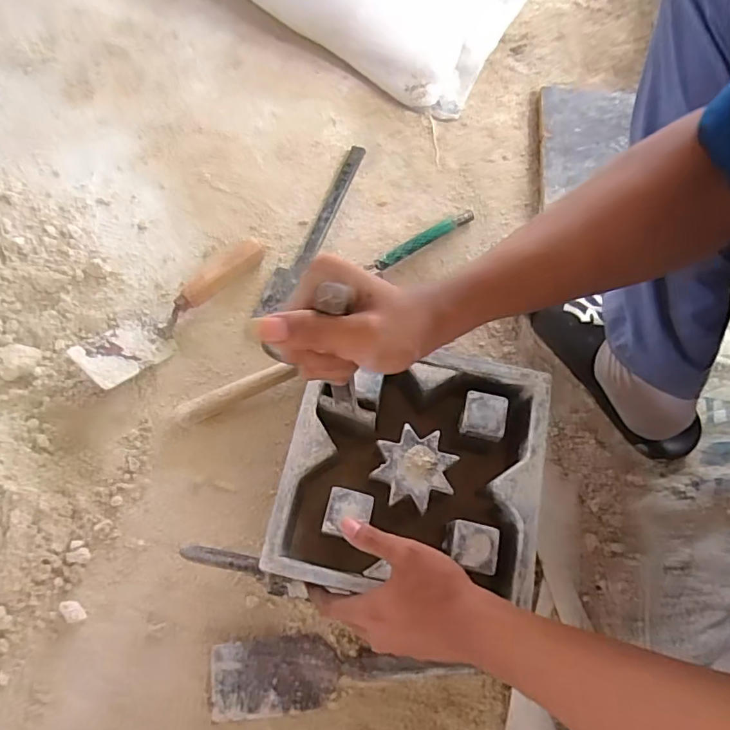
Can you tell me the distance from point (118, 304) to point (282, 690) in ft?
1.643

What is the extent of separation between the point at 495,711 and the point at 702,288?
0.467 metres

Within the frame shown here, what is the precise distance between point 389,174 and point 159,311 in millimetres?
382

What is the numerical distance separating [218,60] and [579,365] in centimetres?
73.5

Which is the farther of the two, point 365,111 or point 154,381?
point 365,111

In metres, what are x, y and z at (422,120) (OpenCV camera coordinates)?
(0.091, -0.385, 0.789)

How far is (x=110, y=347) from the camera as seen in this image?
0.601 metres

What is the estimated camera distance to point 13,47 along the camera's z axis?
0.857 meters

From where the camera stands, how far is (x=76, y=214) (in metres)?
0.716

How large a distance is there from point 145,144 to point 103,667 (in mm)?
694

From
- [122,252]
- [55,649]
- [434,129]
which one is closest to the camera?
[55,649]

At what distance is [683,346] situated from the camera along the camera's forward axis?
506 mm

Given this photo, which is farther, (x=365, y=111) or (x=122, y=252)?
(x=365, y=111)

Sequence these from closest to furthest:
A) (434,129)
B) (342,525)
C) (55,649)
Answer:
(342,525) → (55,649) → (434,129)

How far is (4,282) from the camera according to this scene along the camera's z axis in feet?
2.159

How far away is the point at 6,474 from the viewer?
55.7cm

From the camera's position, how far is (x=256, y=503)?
0.568 m

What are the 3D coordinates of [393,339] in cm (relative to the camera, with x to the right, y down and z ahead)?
(1.7, -1.5, 29.9)

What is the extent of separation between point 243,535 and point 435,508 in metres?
0.216

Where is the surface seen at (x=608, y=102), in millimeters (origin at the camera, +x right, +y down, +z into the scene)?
(381, -411, 786)

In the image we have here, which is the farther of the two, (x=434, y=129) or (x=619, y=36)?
(x=619, y=36)

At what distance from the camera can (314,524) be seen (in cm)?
50.7

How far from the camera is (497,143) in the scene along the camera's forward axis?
2.534ft
